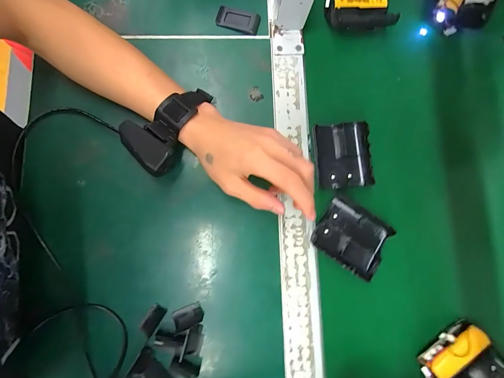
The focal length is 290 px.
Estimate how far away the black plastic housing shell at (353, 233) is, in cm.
33.6
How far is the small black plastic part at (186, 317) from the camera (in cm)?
32.0
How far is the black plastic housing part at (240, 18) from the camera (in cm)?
38.6
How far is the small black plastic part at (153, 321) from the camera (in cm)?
32.0
